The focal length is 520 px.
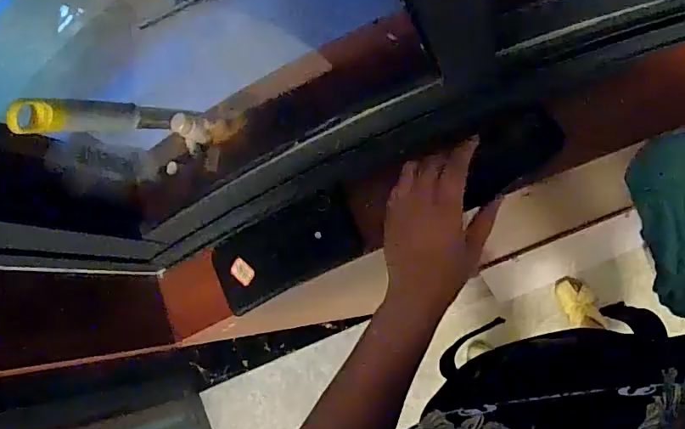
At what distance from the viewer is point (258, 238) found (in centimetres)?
53.9

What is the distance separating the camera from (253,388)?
1.637 metres

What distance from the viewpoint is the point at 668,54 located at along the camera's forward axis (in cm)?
41.9

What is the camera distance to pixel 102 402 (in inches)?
53.87

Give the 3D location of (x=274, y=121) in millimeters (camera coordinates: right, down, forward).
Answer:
(-79, -101, 569)

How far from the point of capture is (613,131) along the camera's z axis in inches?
17.34

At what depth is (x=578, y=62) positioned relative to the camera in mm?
436

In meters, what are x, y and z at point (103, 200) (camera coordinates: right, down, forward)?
(-0.288, -0.024, 0.572)

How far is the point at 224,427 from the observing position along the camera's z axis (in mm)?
1664

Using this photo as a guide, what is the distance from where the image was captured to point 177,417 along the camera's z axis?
1578 mm

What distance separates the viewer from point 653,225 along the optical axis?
14.70 inches

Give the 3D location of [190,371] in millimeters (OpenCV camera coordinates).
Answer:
(-523, 481, 1611)
